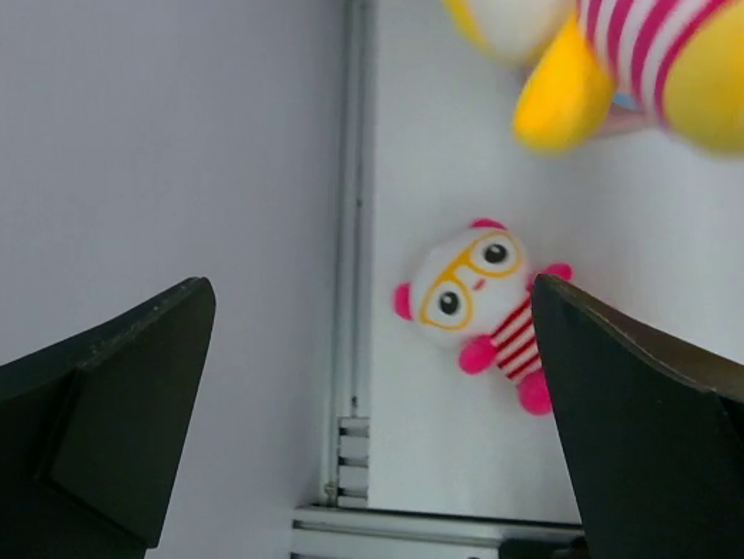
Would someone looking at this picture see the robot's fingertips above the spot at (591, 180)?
no
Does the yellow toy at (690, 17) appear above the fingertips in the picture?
yes
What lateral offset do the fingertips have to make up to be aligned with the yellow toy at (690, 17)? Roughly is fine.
7 centimetres right
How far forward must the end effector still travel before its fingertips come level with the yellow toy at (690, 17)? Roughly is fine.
about 4 centimetres
